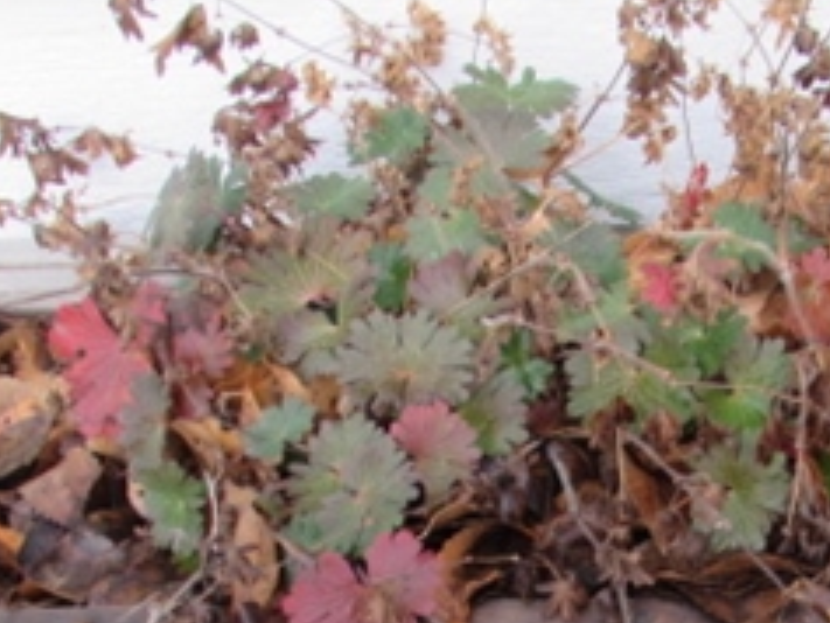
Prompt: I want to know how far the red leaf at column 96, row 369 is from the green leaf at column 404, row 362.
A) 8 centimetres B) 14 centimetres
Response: B)

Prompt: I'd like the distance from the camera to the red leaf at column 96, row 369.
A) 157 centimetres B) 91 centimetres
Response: B)

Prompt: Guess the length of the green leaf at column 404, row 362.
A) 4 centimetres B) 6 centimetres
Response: B)

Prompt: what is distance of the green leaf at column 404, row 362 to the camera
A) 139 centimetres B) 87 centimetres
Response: B)

